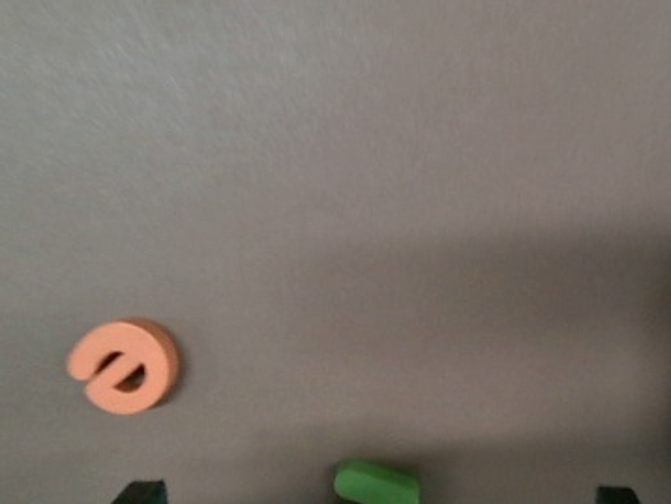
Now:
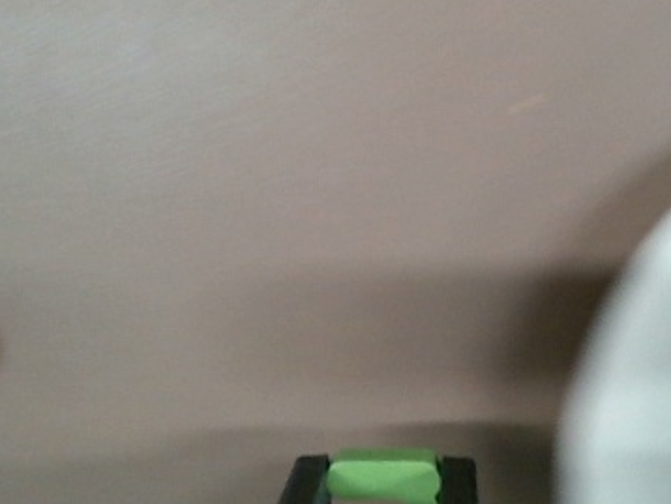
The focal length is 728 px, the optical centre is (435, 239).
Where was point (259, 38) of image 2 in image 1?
[405, 28]
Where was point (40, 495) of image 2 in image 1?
[245, 496]
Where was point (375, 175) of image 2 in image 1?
[535, 149]
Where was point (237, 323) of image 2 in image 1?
[413, 312]
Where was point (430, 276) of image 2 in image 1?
[600, 245]
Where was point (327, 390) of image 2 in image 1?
[509, 370]
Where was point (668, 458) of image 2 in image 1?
out of view
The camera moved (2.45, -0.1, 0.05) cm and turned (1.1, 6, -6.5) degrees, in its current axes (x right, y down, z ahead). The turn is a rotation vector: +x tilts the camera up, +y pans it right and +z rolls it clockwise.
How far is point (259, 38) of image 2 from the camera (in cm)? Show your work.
Match in image 1: (405, 28)
Lens distortion: small
With the camera's turn undone = (405, 28) rotated by (-1.1, -6, 6.5) degrees = (352, 35)
Parallax in x = 352 - 259 = 93 px
Pixels from centre = 352 - 435 = -83 px
Depth = (focal length × move right - pixels from centre × move ahead) / parallax = (728 × 2.45 - (-83) × 0.05) / 93 = (1783.6 - (-4.15)) / 93 = 1787.75 / 93 = 19.2 cm
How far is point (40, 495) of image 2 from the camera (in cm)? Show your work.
Match in image 1: (245, 496)
Lens distortion: small
With the camera's turn undone = (245, 496) rotated by (-1.1, -6, 6.5) degrees = (129, 493)
Parallax in x = 129 - 40 = 89 px
Pixels from centre = 129 - 435 = -306 px
Depth = (focal length × move right - pixels from centre × move ahead) / parallax = (728 × 2.45 - (-306) × 0.05) / 89 = (1783.6 - (-15.3)) / 89 = 1798.9 / 89 = 20.2 cm
